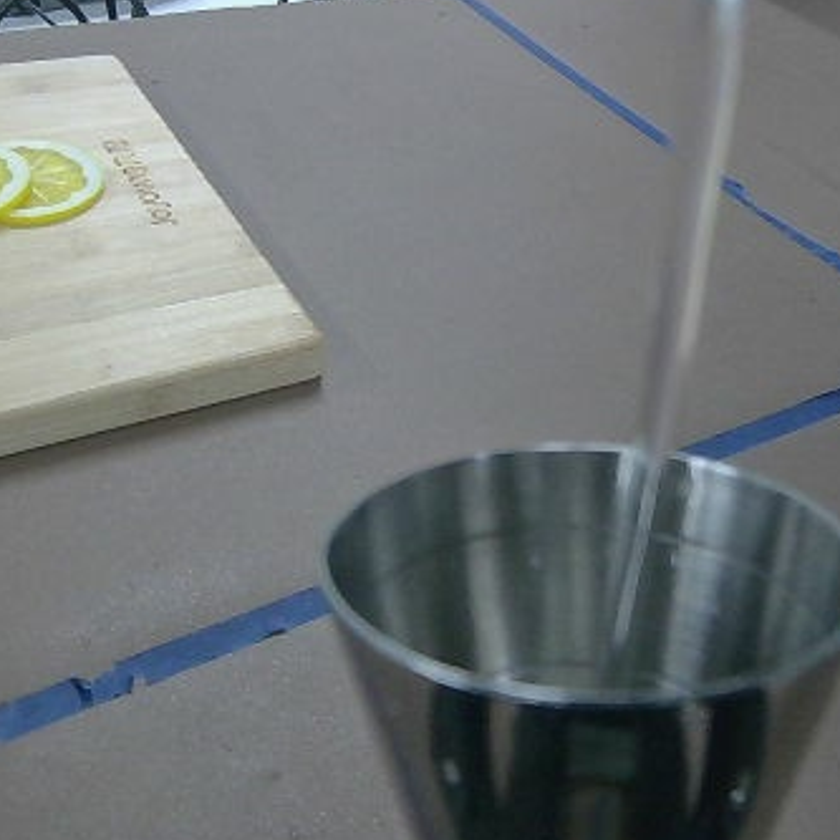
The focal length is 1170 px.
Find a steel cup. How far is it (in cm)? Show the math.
Pixel: (561, 765)
Edge pixels: (354, 669), (836, 669)
Span in pixels = 836 − 354 = 482 px
True span ≈ 4.9 cm
Distance from the camera = focal length × true span / span in pixels = 1170 × 4.9 / 482 = 11.9 cm
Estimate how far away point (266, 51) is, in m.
0.613
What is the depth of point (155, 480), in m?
0.350
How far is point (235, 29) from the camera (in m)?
0.633
